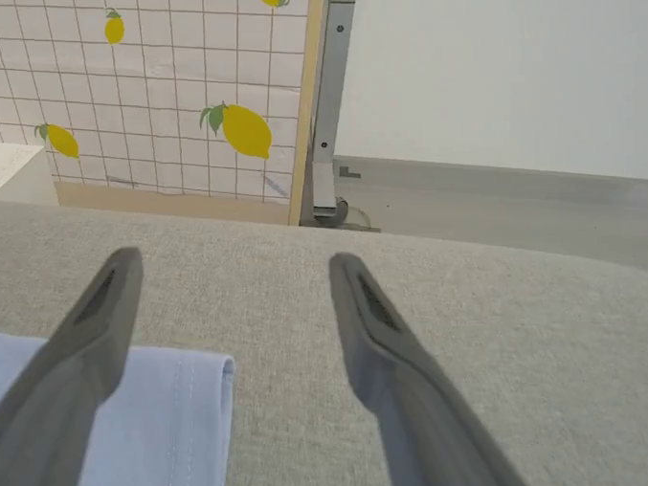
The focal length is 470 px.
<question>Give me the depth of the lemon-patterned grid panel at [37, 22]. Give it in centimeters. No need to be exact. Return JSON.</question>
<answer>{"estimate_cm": 64}</answer>
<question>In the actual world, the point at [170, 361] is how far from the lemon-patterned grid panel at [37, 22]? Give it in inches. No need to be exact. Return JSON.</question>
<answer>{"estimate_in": 27}</answer>
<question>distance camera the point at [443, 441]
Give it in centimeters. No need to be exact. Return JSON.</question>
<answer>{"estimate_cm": 7}</answer>
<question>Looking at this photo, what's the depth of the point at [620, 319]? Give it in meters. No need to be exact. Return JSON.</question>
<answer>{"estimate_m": 0.29}</answer>
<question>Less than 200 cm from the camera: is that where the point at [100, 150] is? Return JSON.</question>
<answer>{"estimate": true}</answer>
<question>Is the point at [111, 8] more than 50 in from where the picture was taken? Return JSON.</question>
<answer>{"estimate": false}</answer>
